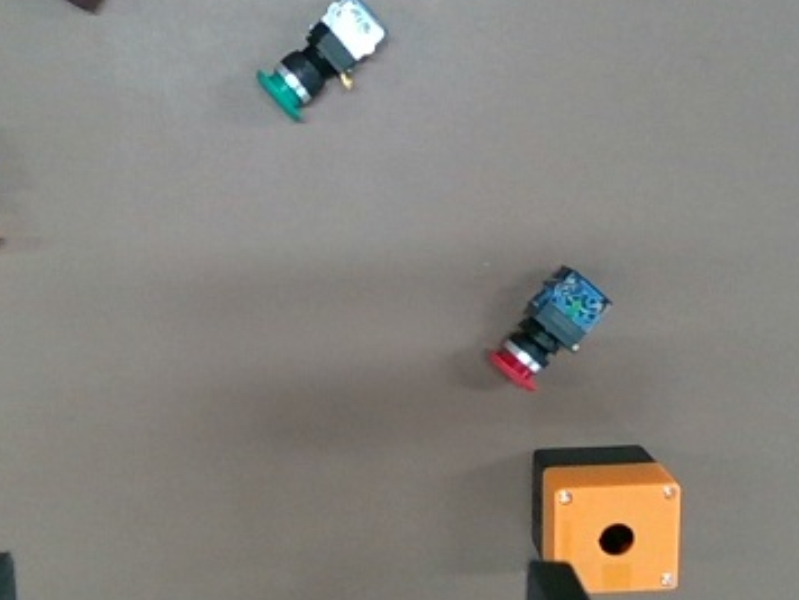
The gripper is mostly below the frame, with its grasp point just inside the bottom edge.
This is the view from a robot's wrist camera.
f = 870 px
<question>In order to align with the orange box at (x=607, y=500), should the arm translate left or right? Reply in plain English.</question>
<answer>The answer is right.</answer>
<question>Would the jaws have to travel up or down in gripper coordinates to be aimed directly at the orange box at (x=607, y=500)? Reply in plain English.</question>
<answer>Move down.</answer>
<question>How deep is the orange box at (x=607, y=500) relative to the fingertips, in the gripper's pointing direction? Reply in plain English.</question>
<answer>34.9 centimetres ahead.</answer>
